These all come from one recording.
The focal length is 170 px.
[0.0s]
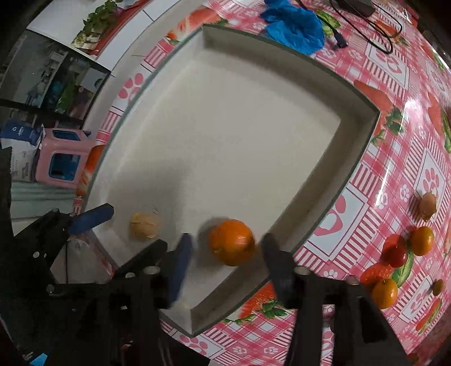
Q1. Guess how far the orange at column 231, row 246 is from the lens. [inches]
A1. 4.9 in.

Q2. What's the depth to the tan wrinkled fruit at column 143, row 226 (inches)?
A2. 6.1 in.

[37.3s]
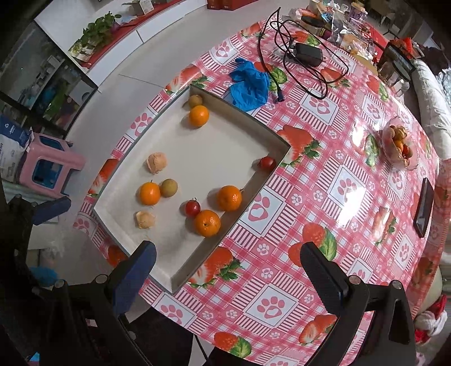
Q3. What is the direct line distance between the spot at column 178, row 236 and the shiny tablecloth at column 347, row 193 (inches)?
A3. 11.6 in.

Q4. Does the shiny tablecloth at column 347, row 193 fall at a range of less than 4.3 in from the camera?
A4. No.

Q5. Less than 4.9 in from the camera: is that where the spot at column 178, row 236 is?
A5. No.

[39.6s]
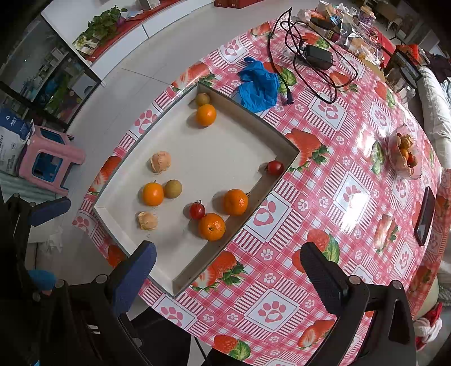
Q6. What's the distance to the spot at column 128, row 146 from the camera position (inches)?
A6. 10.4 in.

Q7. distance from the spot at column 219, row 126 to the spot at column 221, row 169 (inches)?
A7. 2.9 in.

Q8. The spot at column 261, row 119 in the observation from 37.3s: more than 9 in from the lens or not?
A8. Yes.

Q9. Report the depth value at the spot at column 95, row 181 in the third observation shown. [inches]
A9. 9.6 in.

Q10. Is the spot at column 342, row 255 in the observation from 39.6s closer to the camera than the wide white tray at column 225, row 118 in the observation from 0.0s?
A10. No.

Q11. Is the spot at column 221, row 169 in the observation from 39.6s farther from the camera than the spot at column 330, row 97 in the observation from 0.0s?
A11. Yes.

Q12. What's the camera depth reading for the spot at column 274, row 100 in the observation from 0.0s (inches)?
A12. 5.7 in.

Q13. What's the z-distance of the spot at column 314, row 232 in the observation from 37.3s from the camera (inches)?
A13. 9.9 in.

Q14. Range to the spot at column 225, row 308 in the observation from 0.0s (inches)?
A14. 5.5 in.

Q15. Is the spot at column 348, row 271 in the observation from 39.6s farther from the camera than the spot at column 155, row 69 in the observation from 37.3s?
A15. No.

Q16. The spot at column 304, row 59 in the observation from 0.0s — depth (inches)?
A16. 4.3 in.

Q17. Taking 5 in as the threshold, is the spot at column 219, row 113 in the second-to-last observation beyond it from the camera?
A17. Yes.

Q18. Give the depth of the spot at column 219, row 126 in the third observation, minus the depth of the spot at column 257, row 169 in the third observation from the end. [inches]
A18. 4.9 in.

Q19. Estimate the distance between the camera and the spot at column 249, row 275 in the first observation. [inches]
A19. 5.8 in.

